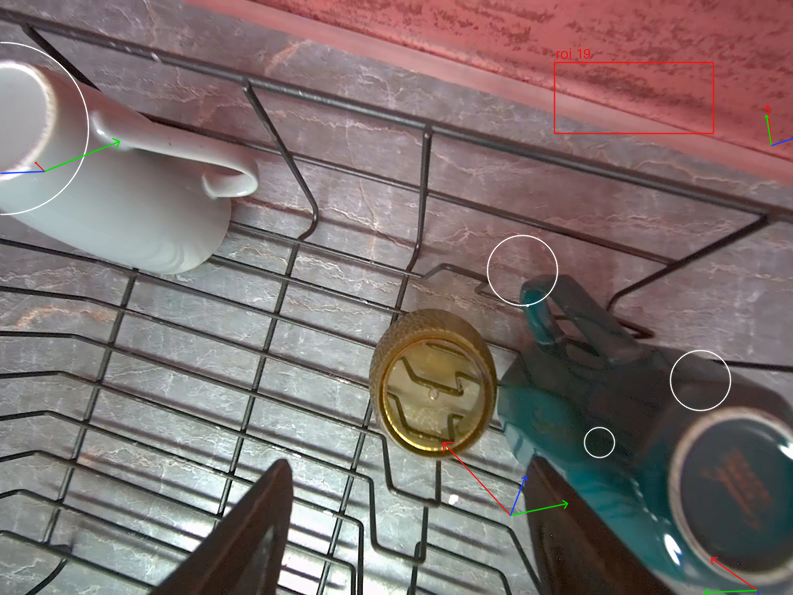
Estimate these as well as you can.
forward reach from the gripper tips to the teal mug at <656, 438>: 11mm
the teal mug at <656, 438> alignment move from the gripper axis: 80mm to the right / 2mm up
